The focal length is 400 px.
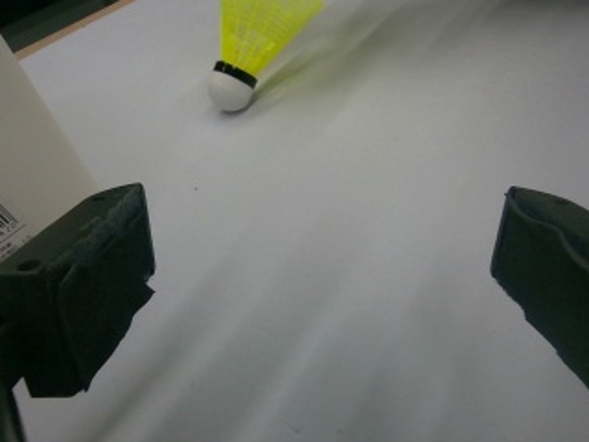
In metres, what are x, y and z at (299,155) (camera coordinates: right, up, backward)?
(0.002, 0.034, -0.205)

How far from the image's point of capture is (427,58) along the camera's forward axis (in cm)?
25.4

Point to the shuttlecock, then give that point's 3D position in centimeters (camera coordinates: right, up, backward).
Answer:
(242, 46), at (-3.0, 10.1, -23.1)

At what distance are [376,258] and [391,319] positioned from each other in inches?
1.03

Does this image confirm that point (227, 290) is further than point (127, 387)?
Yes

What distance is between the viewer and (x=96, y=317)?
7.4cm

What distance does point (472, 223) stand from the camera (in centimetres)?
15.8

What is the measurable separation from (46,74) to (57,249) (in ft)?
1.113

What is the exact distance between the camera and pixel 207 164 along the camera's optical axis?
0.695ft

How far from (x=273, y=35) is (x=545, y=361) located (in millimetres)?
209

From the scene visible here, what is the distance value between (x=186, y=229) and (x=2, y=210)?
2.76 inches

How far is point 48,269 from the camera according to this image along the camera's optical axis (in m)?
0.063

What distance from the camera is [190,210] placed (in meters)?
0.188

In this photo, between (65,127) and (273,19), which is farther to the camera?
(65,127)

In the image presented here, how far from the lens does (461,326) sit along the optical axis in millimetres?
129

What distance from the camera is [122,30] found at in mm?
382

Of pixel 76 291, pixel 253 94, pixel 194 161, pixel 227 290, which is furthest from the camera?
pixel 253 94

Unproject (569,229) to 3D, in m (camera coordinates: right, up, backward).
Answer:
(0.051, -0.002, -0.074)
